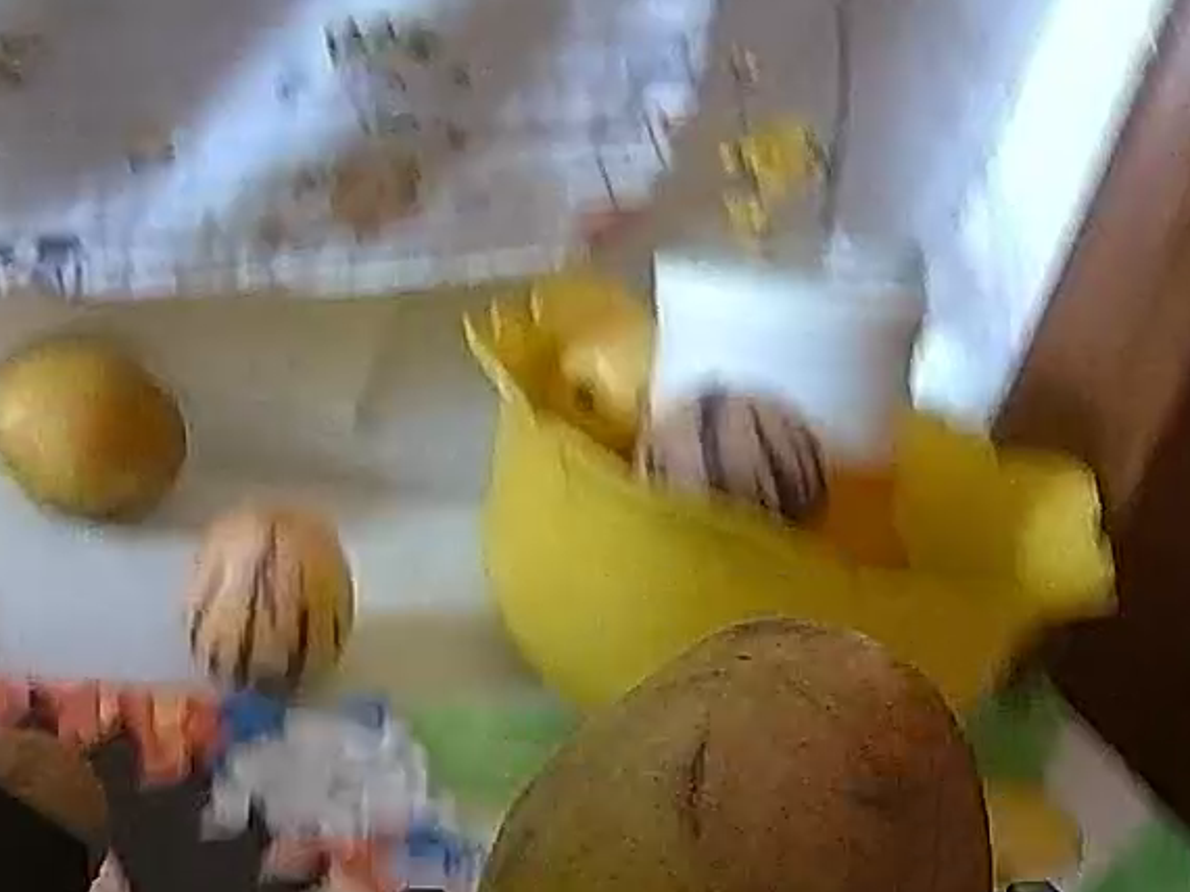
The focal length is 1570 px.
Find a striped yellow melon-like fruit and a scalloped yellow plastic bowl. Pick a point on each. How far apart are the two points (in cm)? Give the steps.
Striped yellow melon-like fruit: at (274, 571), depth ≈ 41.8 cm
Scalloped yellow plastic bowl: at (610, 571), depth ≈ 42.9 cm
Gap across the image ≈ 9.2 cm
Depth gap = 42.9 - 41.8 = 1.1 cm
Straight-line distance = √(gap across the image² + depth gap²) = √(9.2² + 1.1²) = 9.3 cm
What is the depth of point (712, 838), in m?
0.127
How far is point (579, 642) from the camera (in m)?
0.454
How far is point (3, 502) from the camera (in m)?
0.467
